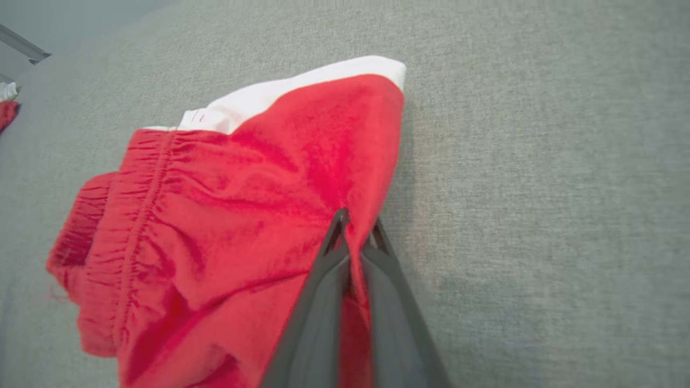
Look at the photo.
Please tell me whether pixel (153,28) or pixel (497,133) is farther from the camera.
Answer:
pixel (153,28)
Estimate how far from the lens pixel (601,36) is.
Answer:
13.3 cm
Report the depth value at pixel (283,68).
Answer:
18.7 cm
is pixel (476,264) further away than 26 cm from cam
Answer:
no
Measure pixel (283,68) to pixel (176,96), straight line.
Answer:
9.8 cm
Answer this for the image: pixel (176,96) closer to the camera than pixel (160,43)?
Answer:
yes
